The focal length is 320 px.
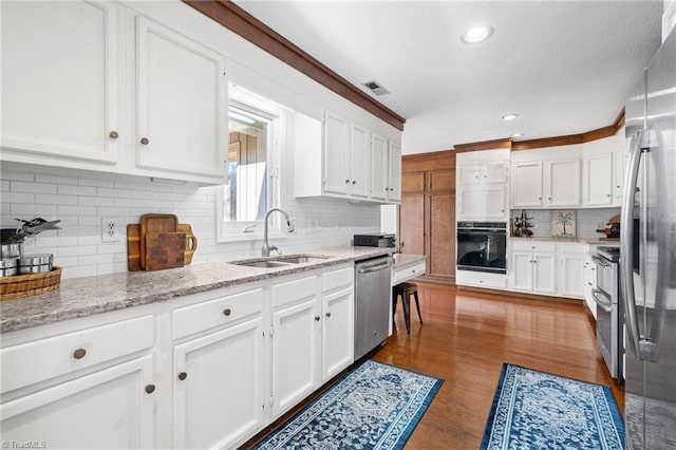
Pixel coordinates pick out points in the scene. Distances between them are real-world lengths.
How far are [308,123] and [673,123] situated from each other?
2363 mm

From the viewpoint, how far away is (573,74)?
9.52 feet

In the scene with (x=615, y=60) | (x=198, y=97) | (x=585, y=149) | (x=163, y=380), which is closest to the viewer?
(x=163, y=380)

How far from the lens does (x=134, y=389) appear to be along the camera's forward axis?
1235 mm

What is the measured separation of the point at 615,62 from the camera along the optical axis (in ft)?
8.81

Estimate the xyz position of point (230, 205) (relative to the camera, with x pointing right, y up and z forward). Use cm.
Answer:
(-85, 15, 255)

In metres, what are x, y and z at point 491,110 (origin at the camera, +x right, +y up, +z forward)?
(1.83, 1.37, 3.85)

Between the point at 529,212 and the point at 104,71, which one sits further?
the point at 529,212

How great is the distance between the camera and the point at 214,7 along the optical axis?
6.19ft

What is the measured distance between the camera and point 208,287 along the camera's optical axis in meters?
1.46

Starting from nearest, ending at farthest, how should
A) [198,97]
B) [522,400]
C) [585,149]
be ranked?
1. [198,97]
2. [522,400]
3. [585,149]

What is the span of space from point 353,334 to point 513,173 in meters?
4.33

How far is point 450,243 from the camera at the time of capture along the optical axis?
19.9ft

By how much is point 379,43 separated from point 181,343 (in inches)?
92.0

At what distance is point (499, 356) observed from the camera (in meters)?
2.95

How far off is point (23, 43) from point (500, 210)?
5623 mm

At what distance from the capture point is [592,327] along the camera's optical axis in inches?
148

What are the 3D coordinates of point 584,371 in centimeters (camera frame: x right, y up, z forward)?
(204, -121, 267)

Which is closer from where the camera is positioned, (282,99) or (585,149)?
(282,99)

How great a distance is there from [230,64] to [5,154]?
1223mm

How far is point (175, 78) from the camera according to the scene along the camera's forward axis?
1692mm

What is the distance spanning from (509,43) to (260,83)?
6.08ft

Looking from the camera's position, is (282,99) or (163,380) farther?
(282,99)
